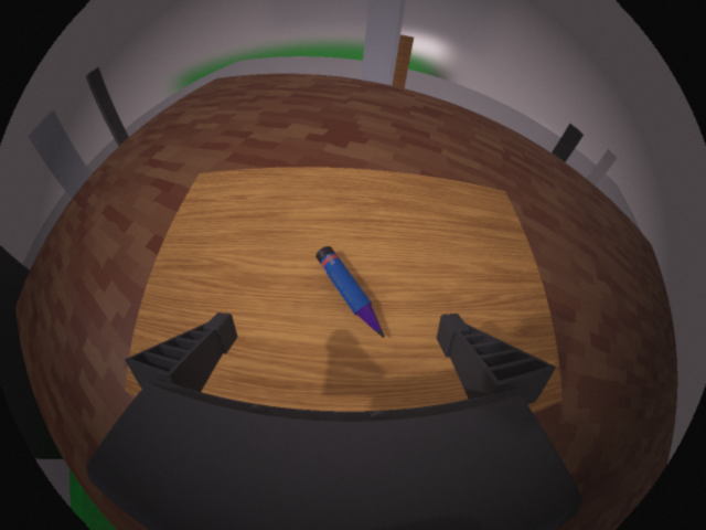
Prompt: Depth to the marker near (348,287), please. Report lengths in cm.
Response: 19.4 centimeters

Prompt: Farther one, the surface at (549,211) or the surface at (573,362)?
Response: The surface at (549,211)

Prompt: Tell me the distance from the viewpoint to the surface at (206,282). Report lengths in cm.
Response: 20.5 centimeters

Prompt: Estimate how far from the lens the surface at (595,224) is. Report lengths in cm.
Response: 31.7 centimeters

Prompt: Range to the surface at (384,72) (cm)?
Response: 89.9 centimeters

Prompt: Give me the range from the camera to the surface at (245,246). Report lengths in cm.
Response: 22.8 centimeters

